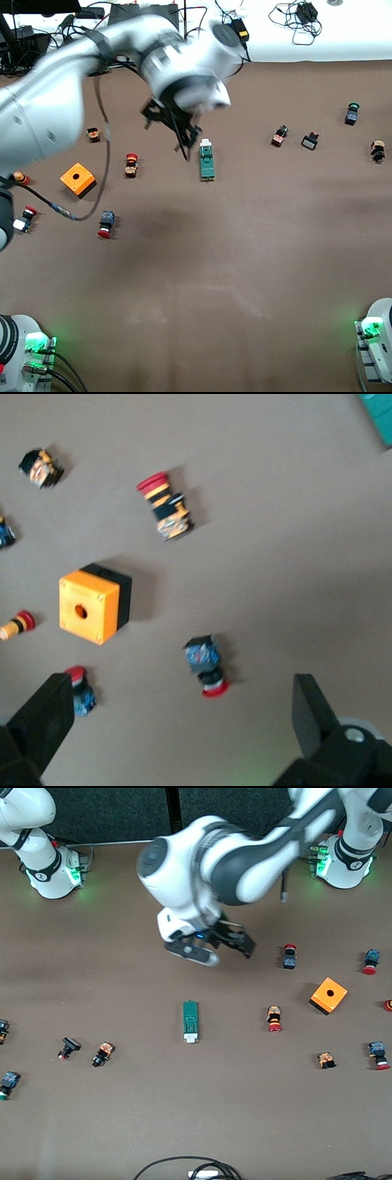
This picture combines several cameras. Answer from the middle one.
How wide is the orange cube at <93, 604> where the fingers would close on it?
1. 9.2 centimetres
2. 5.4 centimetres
1.
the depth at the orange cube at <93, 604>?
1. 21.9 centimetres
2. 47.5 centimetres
2.
